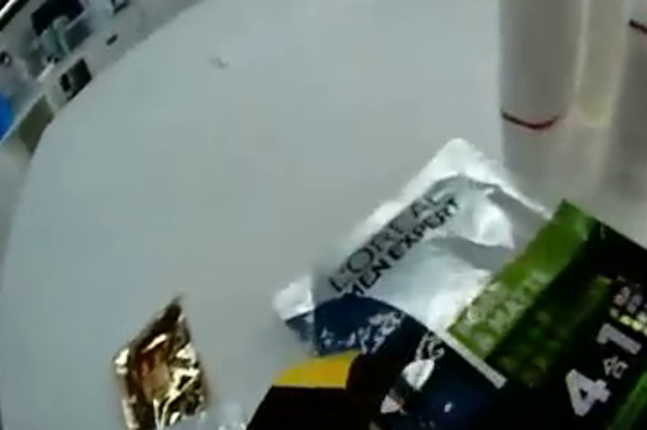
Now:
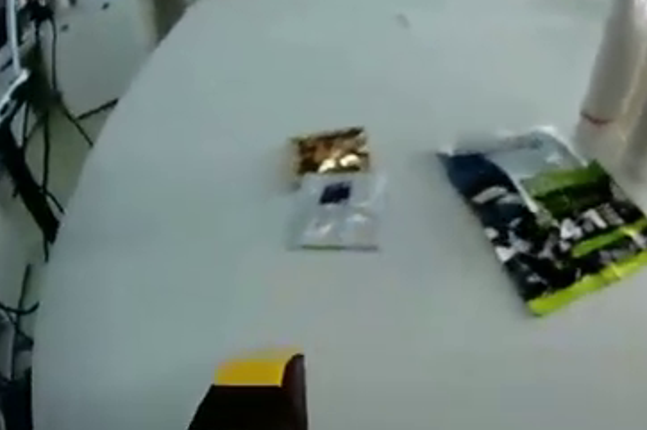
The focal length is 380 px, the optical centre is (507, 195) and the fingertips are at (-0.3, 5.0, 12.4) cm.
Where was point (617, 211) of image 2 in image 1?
[646, 298]
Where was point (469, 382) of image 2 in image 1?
out of view
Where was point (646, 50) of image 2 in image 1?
out of view
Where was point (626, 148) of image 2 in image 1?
[608, 146]
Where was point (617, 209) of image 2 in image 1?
[644, 293]
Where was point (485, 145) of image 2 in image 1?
[359, 258]
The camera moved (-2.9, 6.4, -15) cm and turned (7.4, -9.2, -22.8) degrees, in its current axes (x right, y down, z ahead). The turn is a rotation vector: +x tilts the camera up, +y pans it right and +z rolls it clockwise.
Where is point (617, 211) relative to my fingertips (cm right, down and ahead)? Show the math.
Match in image 1: (646, 298)
Lens distortion: significant, but it mostly cancels in the depth
With the camera's turn undone = (646, 298) rotated by (-7.4, 9.2, 22.8) degrees = (659, 427)
Disparity in y = 427 - 211 = 216 px
Pixels from centre = 427 - 195 = 232 px
Depth = (focal length * move down - pixels from centre * move ahead) / disparity = (380 * 6.4 - 232 * (-15)) / 216 = (2432 - (-3480)) / 216 = 5912 / 216 = 27.4 cm
Right of the camera: about 8.1 cm
Down from the camera: about 1.2 cm
From the fingertips = (right, down, depth) - fingertips = (8.1, 1.2, 27.4) - (-0.3, 5.0, 12.4) = (8.4, -3.8, 15.0) cm
Between the fingers? no
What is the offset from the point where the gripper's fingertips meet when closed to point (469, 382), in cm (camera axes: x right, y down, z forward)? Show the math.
Match in image 1: out of view, so can't triangulate
Depth: about 16.8 cm
Right of the camera: about -1.9 cm
Down from the camera: about 9.1 cm
From the fingertips = (right, down, depth) - fingertips = (-1.9, 9.1, 16.8) - (-0.3, 5.0, 12.4) = (-1.6, 4.1, 4.4) cm
Between the fingers? no
